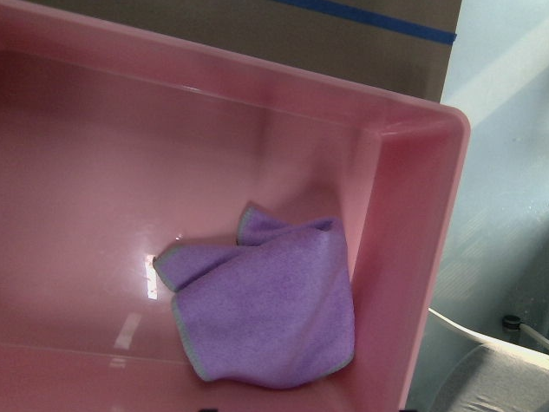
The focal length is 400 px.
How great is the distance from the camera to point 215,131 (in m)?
0.314

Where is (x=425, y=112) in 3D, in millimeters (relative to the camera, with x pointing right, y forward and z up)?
(93, 246, 58)

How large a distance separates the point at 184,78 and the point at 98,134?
0.261 feet

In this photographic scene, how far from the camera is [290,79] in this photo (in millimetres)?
231

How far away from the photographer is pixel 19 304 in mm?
307

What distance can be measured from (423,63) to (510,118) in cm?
110.7

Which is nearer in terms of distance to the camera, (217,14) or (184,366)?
(217,14)

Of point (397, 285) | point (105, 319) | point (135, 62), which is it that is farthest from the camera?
point (105, 319)

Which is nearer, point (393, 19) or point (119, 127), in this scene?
point (119, 127)

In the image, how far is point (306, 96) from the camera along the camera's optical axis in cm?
27.0

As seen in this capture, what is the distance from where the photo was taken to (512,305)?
4.391 feet

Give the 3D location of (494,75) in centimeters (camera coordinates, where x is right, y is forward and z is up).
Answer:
(67.3, 122.3, 39.8)

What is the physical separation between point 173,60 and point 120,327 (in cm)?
21.1

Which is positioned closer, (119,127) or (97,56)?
(97,56)

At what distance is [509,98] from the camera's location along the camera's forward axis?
4.065 feet

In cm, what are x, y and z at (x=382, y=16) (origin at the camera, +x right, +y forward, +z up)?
(8.7, 32.6, 15.5)

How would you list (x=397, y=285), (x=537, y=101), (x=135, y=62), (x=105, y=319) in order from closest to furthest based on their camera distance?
(x=135, y=62)
(x=397, y=285)
(x=105, y=319)
(x=537, y=101)

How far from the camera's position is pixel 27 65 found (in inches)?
11.27

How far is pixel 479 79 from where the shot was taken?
47.95 inches

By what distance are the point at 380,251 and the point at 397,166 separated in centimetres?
6.9

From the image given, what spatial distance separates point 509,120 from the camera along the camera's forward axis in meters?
1.248

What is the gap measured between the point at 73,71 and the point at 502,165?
1.303 m

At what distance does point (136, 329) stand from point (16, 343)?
0.298 feet
